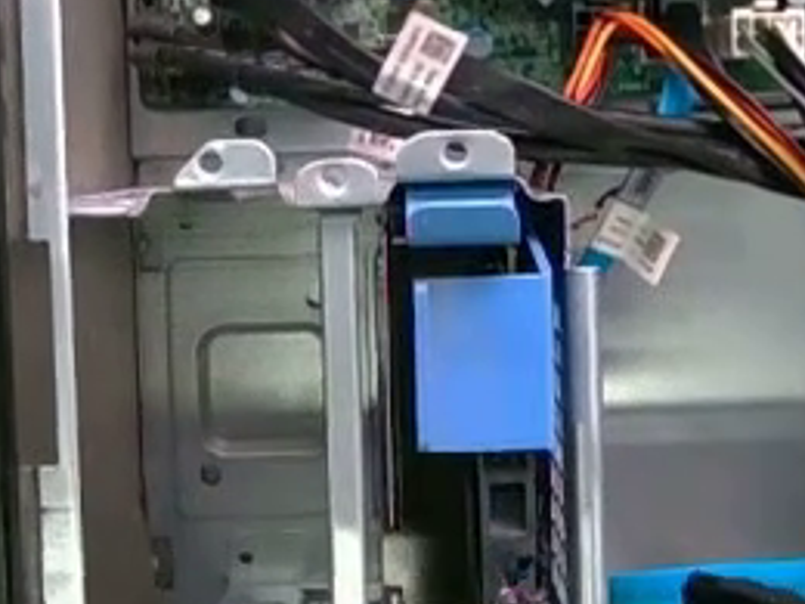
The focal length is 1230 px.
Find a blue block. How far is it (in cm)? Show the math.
Position in the image: (487, 367)
Edges: (482, 275), (489, 452)
Span in pixels = √((489 - 482)² + (452 - 275)²) = 177 px
Physical span ≈ 2.6 cm
Depth = focal length · physical span / span in pixels = 1230 · 2.6 / 177 = 18.1 cm
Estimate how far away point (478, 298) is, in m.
0.182
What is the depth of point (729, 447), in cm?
34.2
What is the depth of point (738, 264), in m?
0.341
